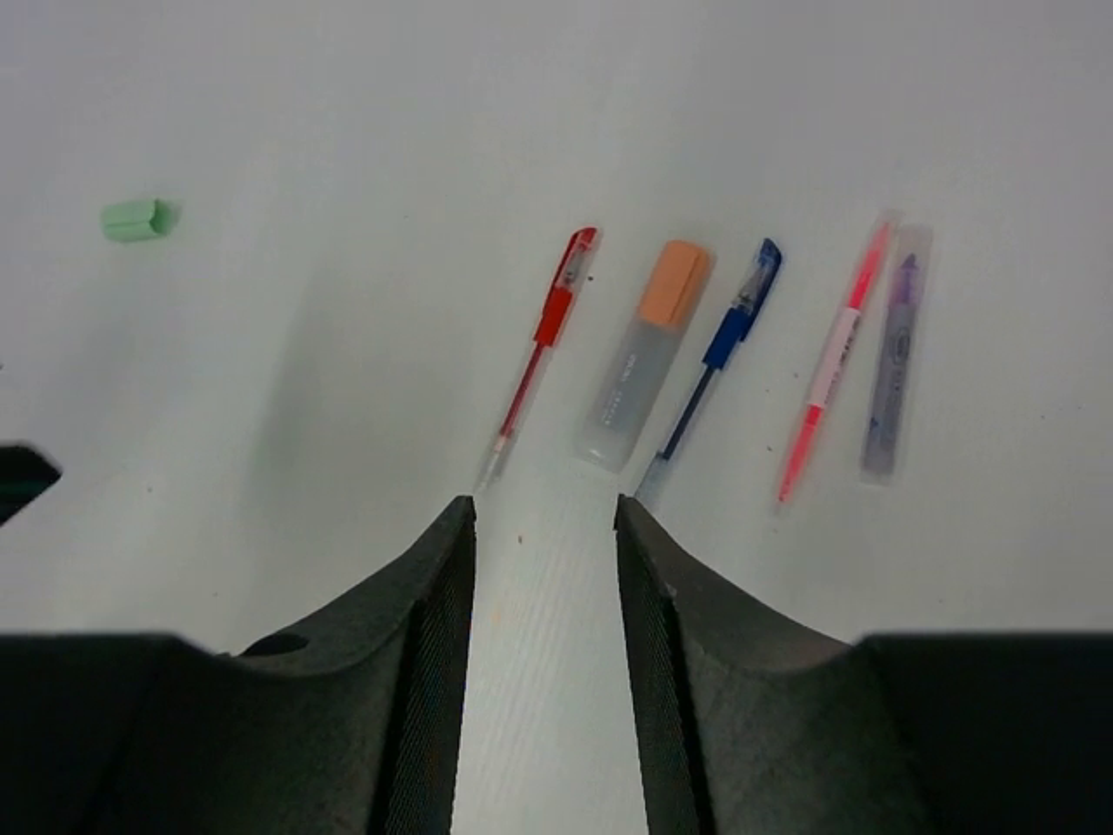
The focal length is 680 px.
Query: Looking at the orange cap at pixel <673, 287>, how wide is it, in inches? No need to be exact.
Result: 1 inch.
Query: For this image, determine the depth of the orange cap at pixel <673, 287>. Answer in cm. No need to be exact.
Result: 32 centimeters.
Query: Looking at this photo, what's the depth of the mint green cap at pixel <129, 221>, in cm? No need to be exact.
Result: 43 centimeters.
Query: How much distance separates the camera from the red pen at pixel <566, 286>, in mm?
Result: 351 millimeters.
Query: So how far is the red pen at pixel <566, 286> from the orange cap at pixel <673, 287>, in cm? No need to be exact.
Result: 6 centimeters.
